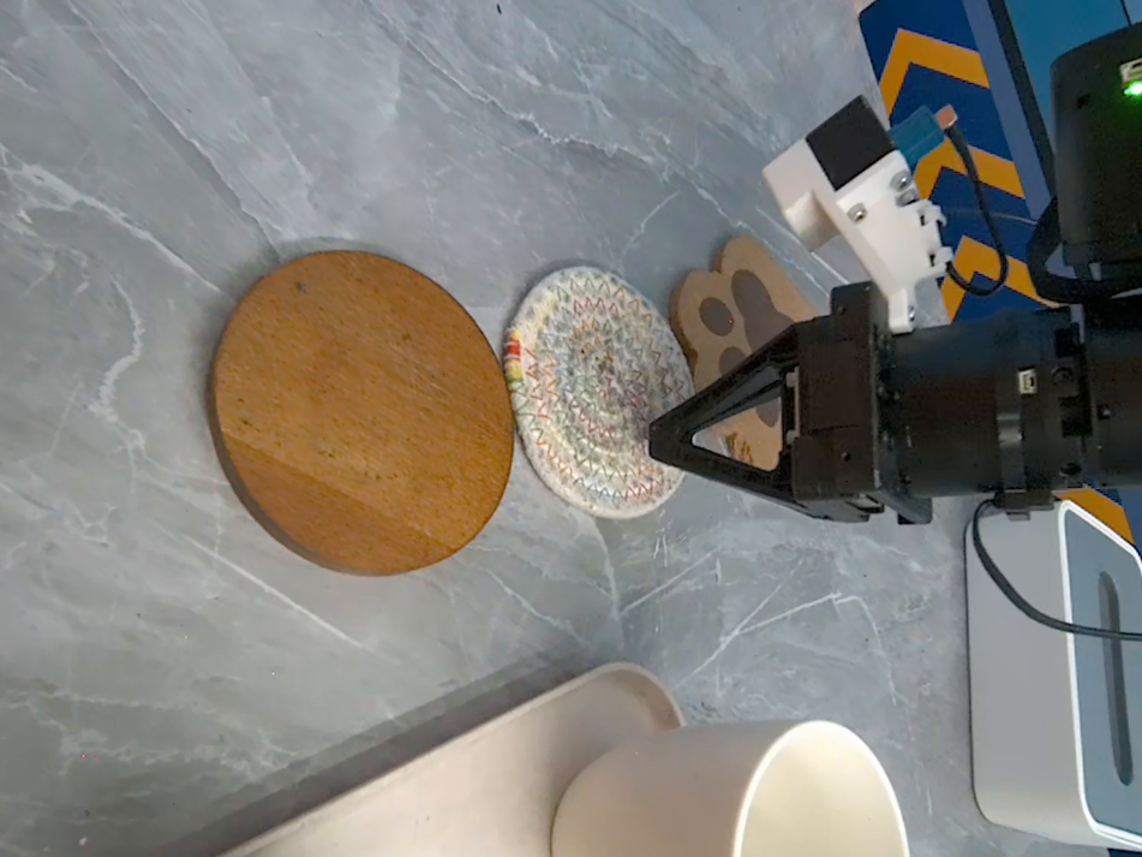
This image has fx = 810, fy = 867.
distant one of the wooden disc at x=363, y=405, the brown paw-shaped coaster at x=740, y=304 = brown paw-shaped coaster
